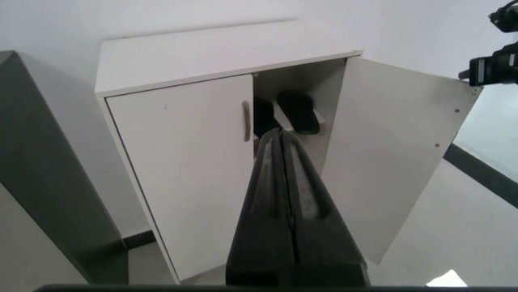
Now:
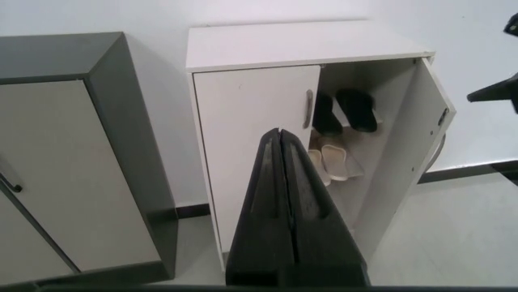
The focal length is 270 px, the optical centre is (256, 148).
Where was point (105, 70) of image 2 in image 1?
out of view
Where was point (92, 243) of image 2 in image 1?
out of view
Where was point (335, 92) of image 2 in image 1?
[276, 95]
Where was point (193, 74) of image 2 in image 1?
[106, 98]
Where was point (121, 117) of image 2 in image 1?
[23, 155]
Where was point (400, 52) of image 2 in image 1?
[331, 52]
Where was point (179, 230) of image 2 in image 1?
[129, 263]
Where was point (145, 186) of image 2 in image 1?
[73, 229]
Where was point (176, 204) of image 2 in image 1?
[121, 235]
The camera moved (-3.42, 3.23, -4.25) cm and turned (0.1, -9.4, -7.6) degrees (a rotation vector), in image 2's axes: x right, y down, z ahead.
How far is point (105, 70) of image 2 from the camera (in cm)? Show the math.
Match in image 1: out of view, so can't triangulate
Depth ≈ 52.5 cm
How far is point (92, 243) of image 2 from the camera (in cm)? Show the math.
Match in image 1: out of view, so can't triangulate
Depth ≈ 72.5 cm
